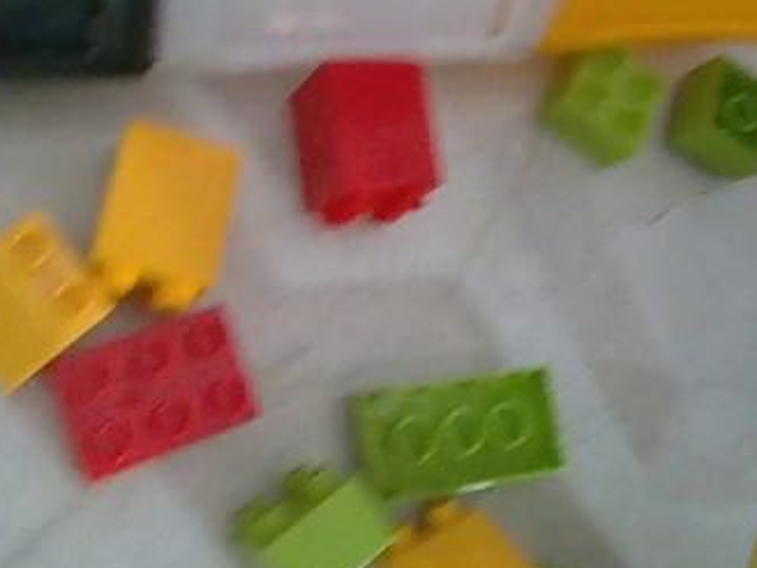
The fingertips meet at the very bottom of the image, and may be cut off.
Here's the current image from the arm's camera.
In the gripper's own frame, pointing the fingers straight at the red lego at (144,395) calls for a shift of 37 millimetres to the left and 69 millimetres down.
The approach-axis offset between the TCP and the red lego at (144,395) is 118 millimetres.
